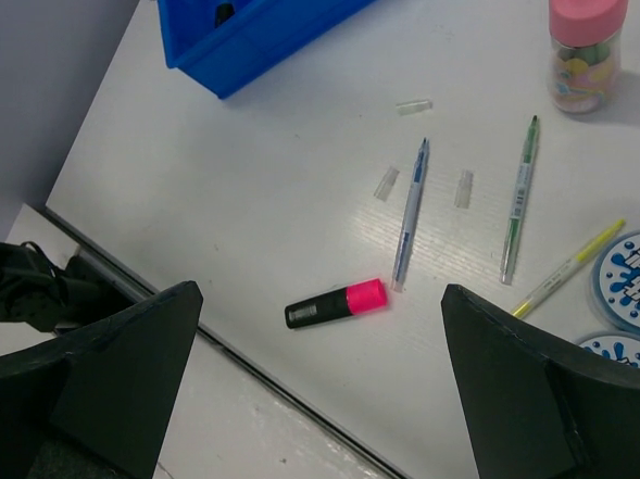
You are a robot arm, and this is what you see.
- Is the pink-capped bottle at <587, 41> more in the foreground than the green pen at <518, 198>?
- Yes.
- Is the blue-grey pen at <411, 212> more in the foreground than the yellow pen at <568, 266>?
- No.
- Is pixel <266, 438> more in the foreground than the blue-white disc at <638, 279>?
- No.
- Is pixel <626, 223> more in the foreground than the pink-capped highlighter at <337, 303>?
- Yes.
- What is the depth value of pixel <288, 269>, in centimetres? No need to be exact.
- ~45 cm.
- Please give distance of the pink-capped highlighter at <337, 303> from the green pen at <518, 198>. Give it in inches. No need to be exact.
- ~7 in.
